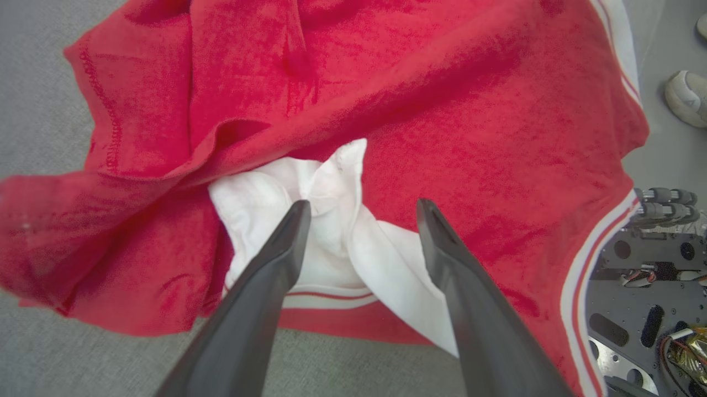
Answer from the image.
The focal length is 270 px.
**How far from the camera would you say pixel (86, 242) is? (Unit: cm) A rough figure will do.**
11 centimeters

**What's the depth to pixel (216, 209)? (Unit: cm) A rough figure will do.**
12 centimeters

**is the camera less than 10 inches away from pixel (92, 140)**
yes

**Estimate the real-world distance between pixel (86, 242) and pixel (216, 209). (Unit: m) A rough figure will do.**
0.05 meters

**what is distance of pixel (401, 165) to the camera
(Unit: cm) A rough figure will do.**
15 centimeters

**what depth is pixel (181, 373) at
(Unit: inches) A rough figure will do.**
2 inches

